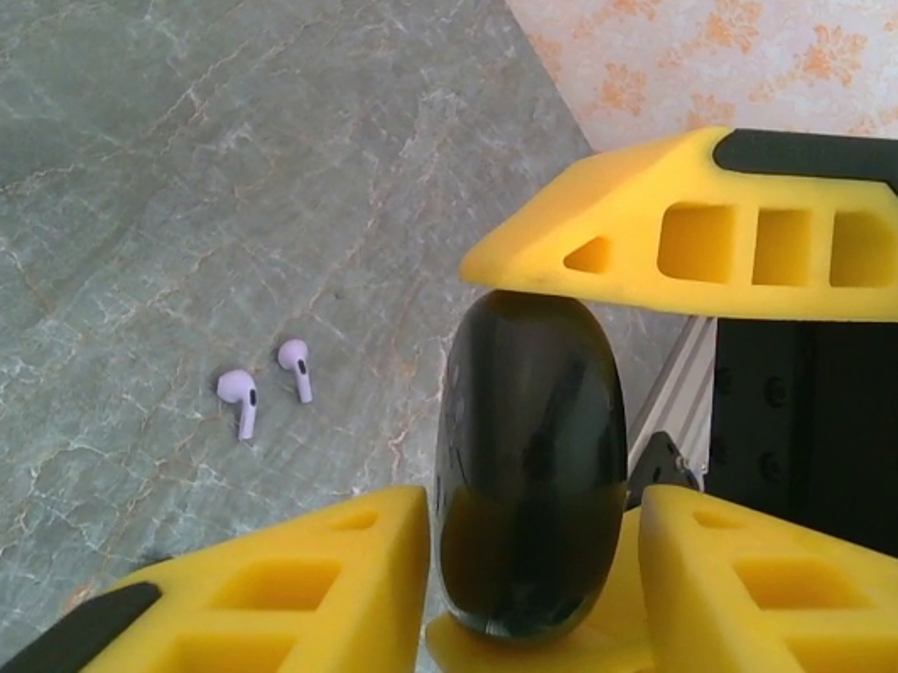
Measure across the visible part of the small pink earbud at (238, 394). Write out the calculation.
Real size: about 2.7 cm
Edges: (229, 373), (253, 425)
Apparent size = sqrt((253 - 229)^2 + (425 - 373)^2) = 57 px
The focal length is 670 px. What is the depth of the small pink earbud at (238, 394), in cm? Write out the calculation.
Distance = focal length * real size / apparent size = 670 * 2.7 / 57 = 31.7 cm
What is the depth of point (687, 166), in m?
0.088
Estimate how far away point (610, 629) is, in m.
0.092
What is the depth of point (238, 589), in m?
0.066
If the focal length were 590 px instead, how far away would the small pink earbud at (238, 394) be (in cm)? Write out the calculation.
Distance = focal length * real size / apparent size = 590 * 2.7 / 57 = 27.9 cm
